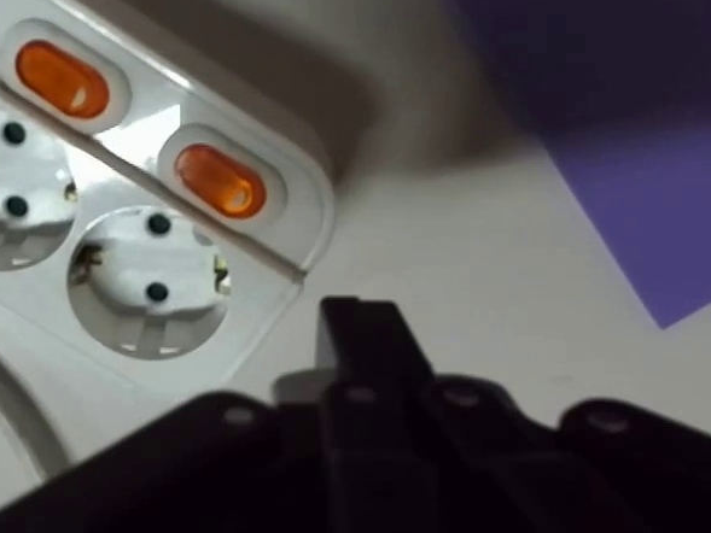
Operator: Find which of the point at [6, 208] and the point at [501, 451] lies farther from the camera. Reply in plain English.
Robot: As for the point at [6, 208] and the point at [501, 451], the farther away is the point at [6, 208].
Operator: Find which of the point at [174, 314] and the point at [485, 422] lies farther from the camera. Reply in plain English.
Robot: As for the point at [174, 314] and the point at [485, 422], the farther away is the point at [174, 314].
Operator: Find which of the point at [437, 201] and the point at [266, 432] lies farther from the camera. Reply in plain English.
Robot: As for the point at [437, 201] and the point at [266, 432], the farther away is the point at [437, 201].
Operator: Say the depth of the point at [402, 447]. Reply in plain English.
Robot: The photo places the point at [402, 447] at a depth of 0.112 m.
